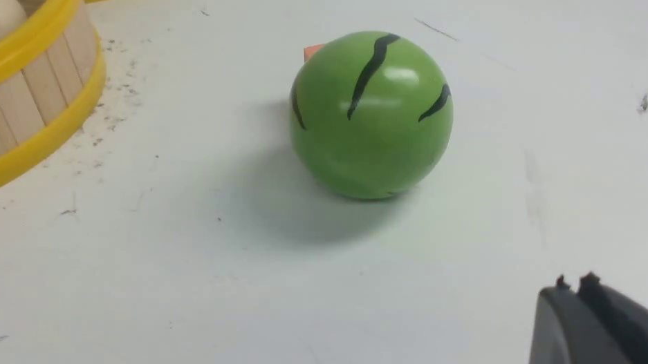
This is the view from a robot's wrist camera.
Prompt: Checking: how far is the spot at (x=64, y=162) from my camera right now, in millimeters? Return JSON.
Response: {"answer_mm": 333}

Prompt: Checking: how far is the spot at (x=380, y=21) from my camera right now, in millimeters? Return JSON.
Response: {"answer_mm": 427}

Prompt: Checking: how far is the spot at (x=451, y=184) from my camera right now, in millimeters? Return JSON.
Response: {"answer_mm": 309}

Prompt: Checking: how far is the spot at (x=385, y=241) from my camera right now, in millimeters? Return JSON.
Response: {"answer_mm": 284}

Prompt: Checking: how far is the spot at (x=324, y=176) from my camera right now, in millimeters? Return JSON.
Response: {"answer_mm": 281}

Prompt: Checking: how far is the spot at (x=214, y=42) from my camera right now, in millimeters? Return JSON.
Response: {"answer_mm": 416}

